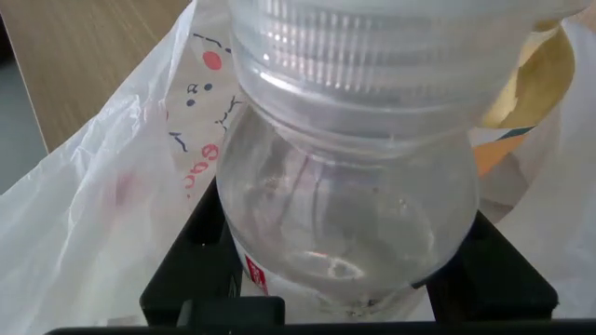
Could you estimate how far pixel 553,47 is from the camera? about 104 mm
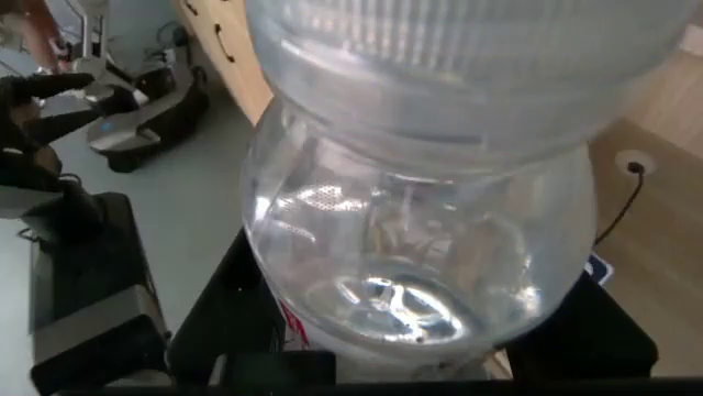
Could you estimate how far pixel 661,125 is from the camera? about 579 mm
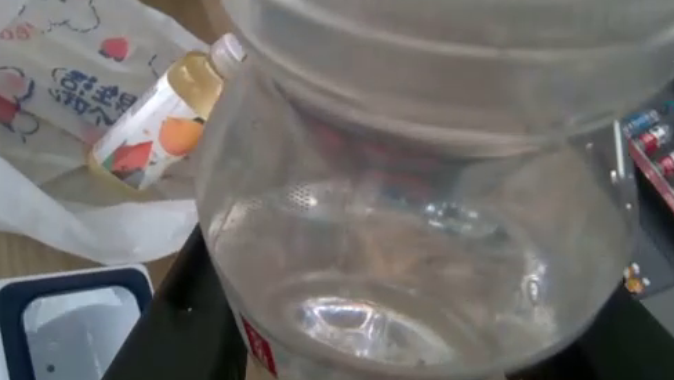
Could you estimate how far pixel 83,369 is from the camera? about 246 mm
